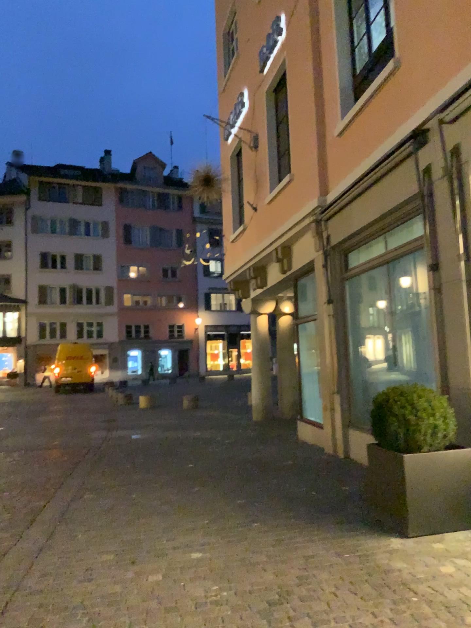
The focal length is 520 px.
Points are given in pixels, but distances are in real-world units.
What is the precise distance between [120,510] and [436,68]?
4.80 meters

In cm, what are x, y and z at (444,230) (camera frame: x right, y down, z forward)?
(181, -66, 453)

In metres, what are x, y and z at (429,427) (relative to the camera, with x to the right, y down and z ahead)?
(1.47, 0.90, 3.94)

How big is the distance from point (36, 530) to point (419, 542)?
3.02 meters

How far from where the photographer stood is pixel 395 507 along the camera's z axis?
3.88 meters

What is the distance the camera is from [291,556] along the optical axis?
3.47 meters

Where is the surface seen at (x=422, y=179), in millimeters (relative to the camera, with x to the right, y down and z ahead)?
(1681, -1148, 4691)

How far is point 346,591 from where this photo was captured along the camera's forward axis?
292 centimetres

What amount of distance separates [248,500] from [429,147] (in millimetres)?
3598

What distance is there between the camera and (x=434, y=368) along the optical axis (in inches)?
184

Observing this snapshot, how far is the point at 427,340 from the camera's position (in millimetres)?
4777

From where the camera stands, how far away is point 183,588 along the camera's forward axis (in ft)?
10.0

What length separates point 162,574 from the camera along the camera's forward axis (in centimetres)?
331

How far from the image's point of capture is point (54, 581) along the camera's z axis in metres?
3.32

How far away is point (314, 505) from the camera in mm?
4633

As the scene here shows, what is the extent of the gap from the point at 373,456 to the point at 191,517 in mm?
1628
